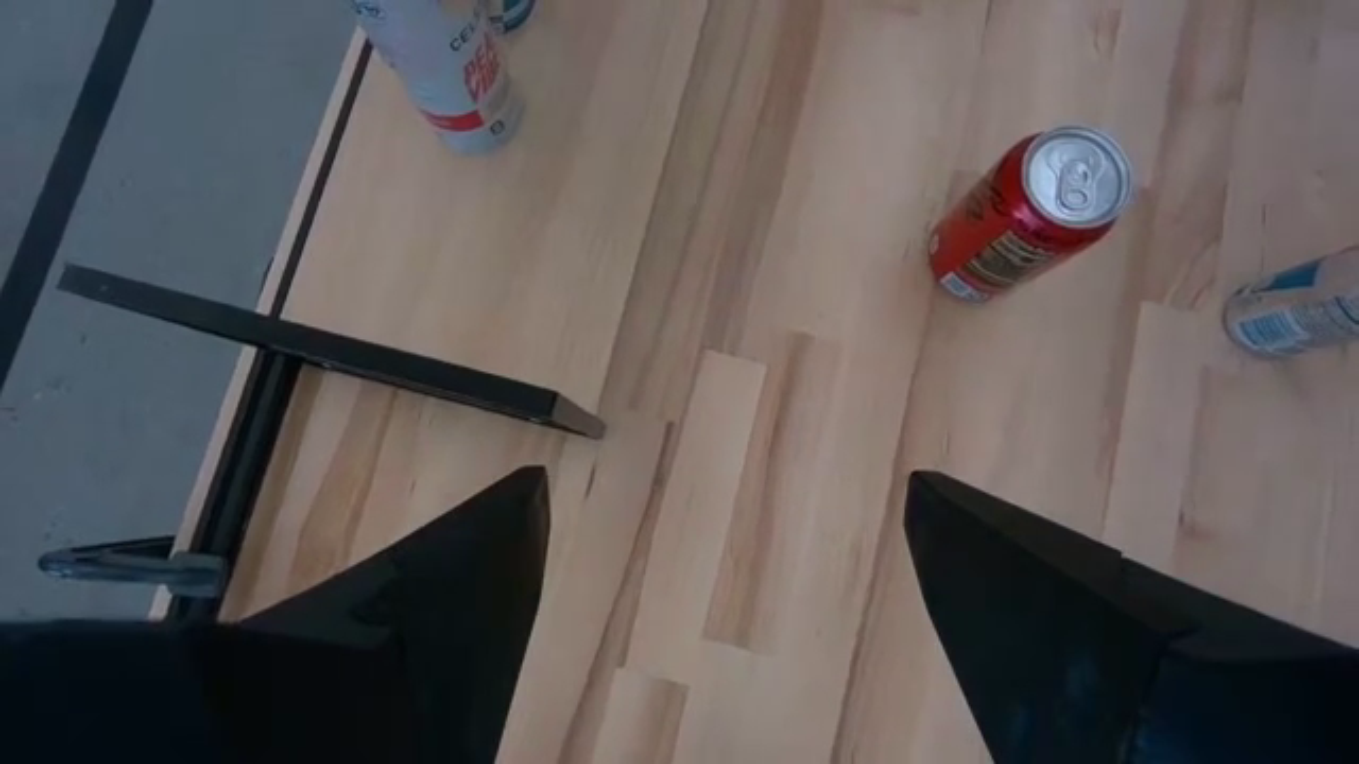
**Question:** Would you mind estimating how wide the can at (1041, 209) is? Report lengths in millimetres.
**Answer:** approximately 61 mm

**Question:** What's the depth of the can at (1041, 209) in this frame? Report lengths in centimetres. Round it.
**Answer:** approximately 33 cm

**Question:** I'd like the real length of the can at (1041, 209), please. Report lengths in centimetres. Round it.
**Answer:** approximately 12 cm

